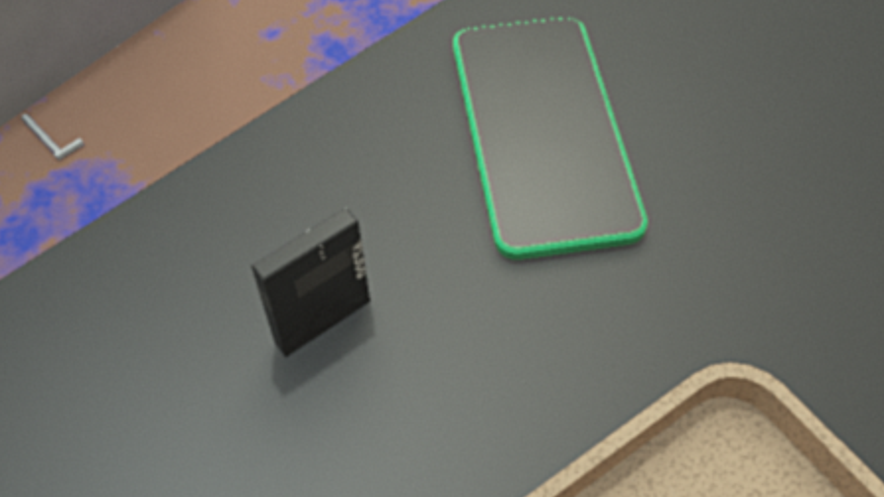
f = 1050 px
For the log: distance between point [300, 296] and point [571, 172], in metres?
roughly 0.145 m

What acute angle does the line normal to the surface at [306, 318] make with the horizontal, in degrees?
roughly 0 deg

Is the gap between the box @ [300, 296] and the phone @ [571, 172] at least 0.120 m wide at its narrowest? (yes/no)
no

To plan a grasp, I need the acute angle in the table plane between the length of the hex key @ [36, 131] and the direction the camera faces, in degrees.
roughly 41 deg

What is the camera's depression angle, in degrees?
roughly 56 deg

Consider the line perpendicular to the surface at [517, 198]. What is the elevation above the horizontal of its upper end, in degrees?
roughly 90 deg

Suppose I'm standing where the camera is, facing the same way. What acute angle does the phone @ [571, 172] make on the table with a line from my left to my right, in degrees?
roughly 82 deg

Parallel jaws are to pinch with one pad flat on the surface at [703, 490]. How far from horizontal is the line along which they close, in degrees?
roughly 90 deg

